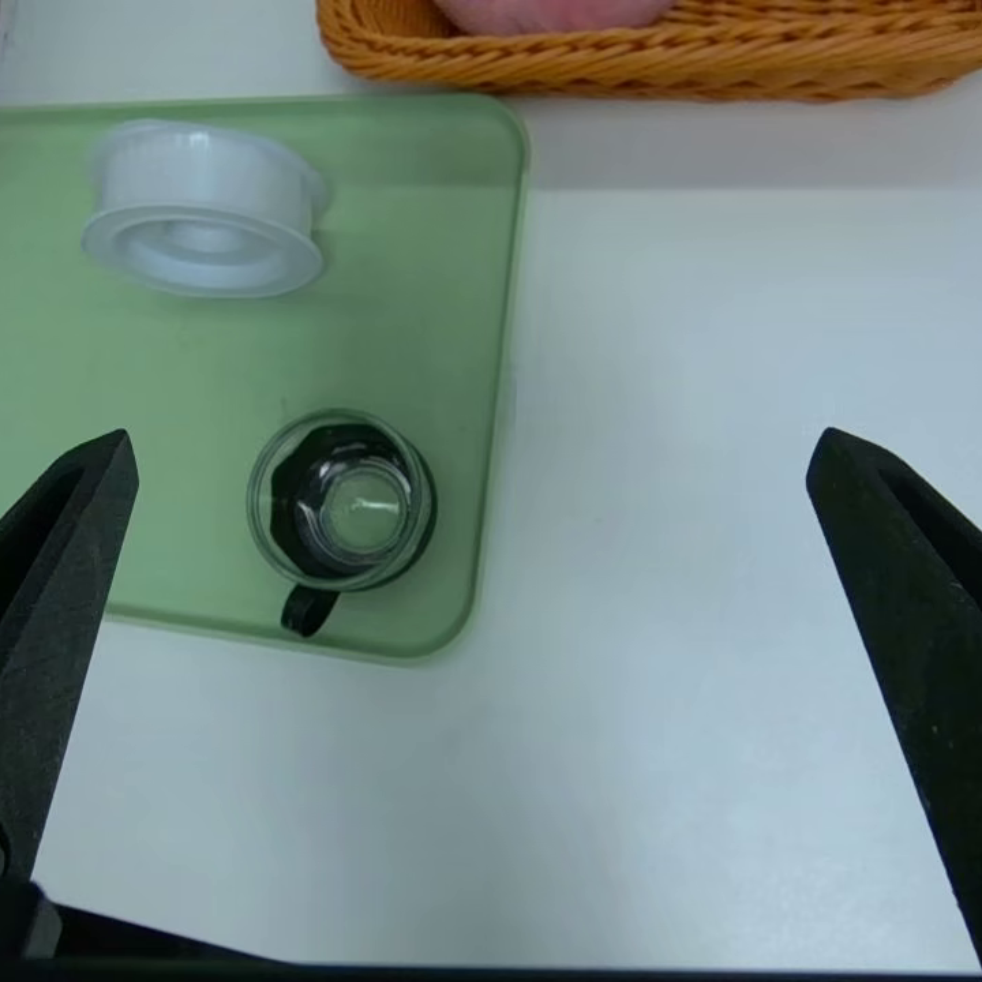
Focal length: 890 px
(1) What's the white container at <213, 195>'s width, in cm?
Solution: Around 8.8 cm
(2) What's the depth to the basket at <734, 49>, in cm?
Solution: Around 31.0 cm
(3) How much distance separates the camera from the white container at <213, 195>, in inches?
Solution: Around 13.8 in
